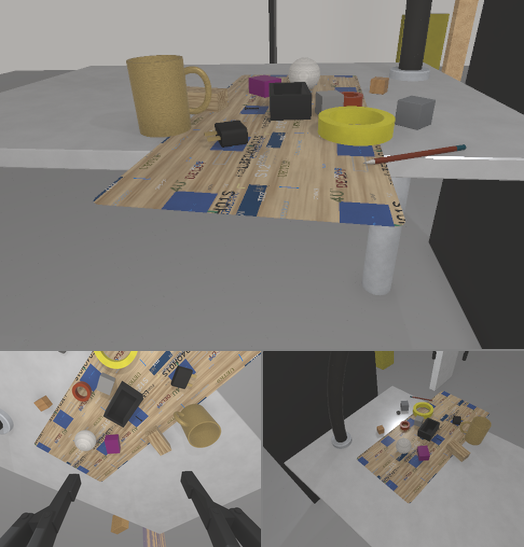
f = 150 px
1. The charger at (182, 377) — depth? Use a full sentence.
The z-distance from the camera to the charger at (182, 377) is 370 mm.
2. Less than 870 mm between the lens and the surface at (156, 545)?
no
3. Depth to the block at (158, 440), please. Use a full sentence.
The block at (158, 440) has a depth from the camera of 476 mm.
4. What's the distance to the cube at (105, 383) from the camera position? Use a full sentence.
The distance between the camera and the cube at (105, 383) comes out to 372 mm.
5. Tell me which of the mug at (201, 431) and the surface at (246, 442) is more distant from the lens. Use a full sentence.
Between the mug at (201, 431) and the surface at (246, 442), the greater distance from the camera belongs to the surface at (246, 442).
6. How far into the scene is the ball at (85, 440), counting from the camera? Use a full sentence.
Looking through the camera, the ball at (85, 440) is about 451 mm away.
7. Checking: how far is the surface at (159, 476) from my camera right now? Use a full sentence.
From the viewpoint of this photo, the surface at (159, 476) is 626 mm away.
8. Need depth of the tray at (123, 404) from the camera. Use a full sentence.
The depth of the tray at (123, 404) is 438 mm.
